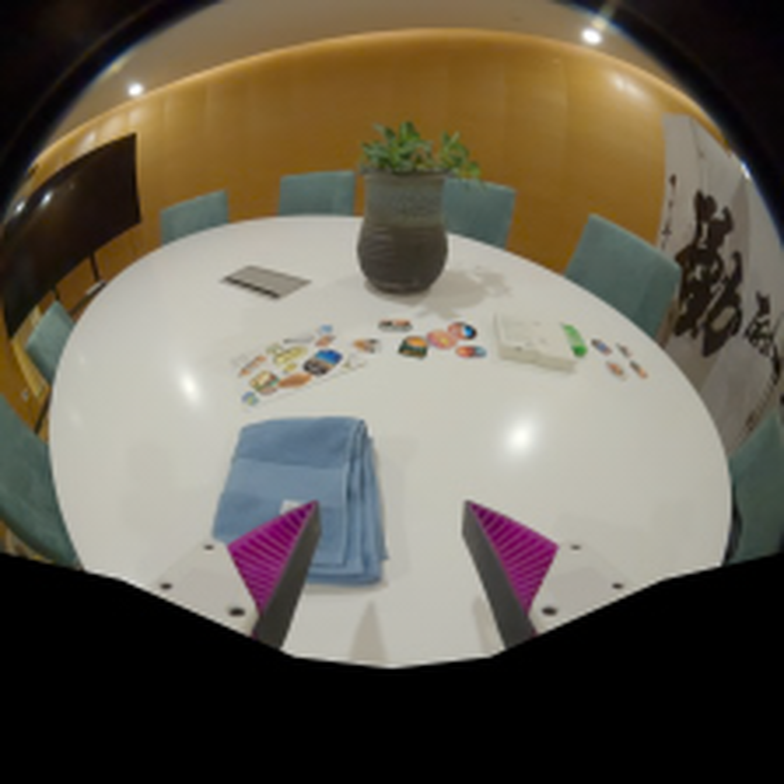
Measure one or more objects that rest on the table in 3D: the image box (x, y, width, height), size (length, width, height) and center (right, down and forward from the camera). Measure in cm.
blue folded cloth: [214, 416, 171, 168], [16.9, 16.4, 6.4], [-9.4, 11.3, 29.0] cm

